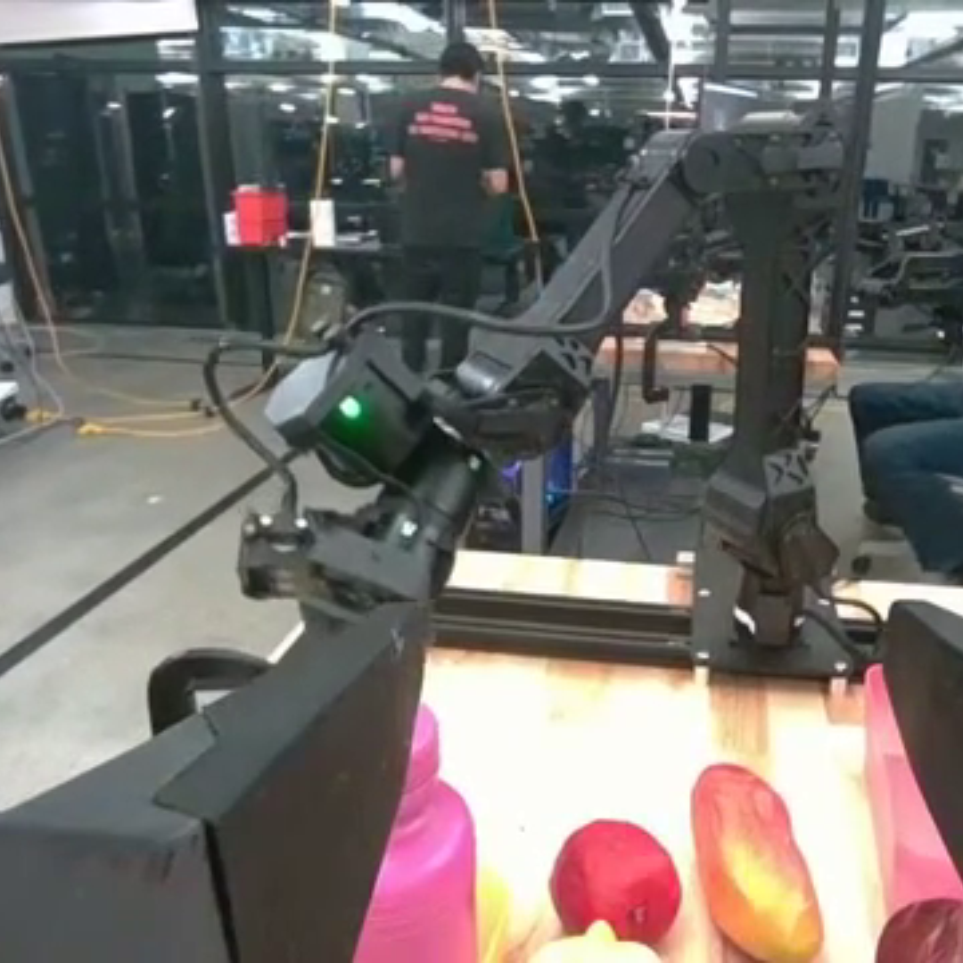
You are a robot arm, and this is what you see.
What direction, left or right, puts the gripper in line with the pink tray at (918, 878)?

Right.

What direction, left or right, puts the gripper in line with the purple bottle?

Left.

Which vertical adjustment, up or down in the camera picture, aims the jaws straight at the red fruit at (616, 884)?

Down.

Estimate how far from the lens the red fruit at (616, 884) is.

~42.4cm.

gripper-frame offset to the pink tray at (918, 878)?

Right 16.6cm, down 29.8cm, forward 26.7cm.

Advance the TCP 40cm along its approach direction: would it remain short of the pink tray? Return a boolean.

False

